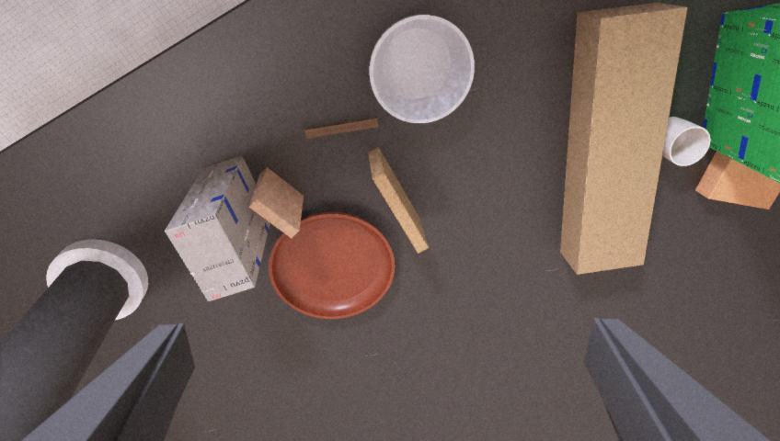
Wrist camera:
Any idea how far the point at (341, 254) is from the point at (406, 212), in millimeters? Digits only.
116
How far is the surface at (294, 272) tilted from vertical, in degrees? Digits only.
90
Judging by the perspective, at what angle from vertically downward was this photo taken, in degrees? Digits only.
29
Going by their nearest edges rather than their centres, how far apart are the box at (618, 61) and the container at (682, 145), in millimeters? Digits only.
13
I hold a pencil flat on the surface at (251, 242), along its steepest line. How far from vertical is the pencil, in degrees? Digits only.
0
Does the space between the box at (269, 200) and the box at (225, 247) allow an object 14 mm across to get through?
no
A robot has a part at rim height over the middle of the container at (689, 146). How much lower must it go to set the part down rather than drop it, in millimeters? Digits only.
32
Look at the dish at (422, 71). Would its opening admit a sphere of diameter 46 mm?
yes
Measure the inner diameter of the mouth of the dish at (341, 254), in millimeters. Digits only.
124
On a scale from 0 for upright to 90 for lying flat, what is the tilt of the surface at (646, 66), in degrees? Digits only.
90
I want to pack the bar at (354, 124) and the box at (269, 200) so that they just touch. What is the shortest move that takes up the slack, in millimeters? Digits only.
49
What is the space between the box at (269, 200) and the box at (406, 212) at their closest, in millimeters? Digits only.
78
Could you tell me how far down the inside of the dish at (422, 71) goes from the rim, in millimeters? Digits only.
32
